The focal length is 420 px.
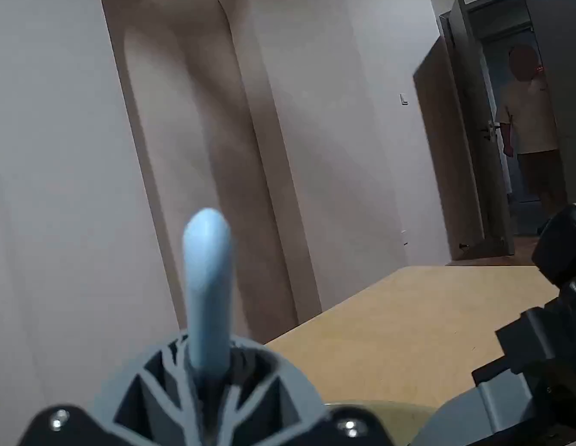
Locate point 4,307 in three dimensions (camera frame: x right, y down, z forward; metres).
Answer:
(-0.939, 0.290, 1.244)

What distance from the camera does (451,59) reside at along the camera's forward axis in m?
3.98

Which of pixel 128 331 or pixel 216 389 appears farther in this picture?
pixel 128 331

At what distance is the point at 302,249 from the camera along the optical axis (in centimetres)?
212.3

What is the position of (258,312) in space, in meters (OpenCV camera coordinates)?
(-0.135, 0.443, 2.072)

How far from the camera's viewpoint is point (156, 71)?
1.79 meters

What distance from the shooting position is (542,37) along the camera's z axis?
3.45 metres

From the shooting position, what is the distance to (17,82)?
120.0 cm

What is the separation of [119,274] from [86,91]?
0.67 m

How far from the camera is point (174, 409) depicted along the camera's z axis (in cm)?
8.5

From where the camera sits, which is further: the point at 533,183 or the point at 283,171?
the point at 533,183

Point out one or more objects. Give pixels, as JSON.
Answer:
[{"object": "utensil", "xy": [206, 272]}]

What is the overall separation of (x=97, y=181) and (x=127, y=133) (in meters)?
0.22

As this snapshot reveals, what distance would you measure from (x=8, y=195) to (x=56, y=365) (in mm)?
576

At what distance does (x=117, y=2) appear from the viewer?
1.69m

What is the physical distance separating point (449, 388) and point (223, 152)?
1741 millimetres

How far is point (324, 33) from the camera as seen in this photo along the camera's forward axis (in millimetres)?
2366
